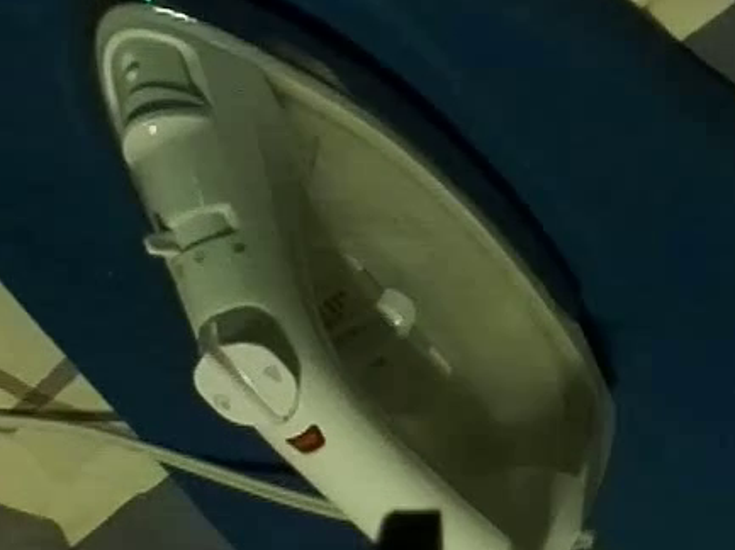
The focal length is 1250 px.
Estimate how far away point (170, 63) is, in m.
0.381
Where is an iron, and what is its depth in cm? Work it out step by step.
Pixel: (476, 381)
Endpoints: (98, 84), (592, 529)
Size in pixels = √((592 − 98)² + (529 − 84)²) = 665 px
Real size ≈ 22.6 cm
Depth = focal length × real size ÷ size in pixels = 1250 × 22.6 ÷ 665 = 42.5 cm
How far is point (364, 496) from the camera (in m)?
0.389
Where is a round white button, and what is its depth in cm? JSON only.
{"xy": [250, 386], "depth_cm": 35.8}
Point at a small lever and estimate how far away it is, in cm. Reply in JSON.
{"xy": [194, 231], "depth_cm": 36.7}
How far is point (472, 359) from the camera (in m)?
0.458
